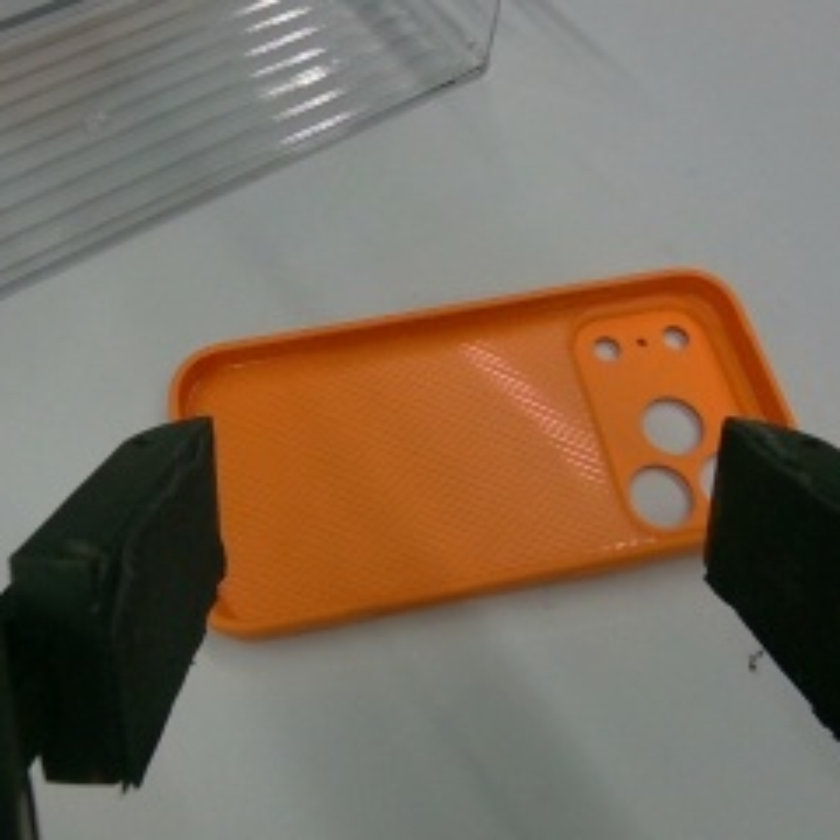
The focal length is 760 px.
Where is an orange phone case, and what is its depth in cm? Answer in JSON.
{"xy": [456, 442], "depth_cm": 19.8}
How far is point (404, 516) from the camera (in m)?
0.190
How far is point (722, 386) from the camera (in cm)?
20.7
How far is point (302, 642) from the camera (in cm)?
17.7
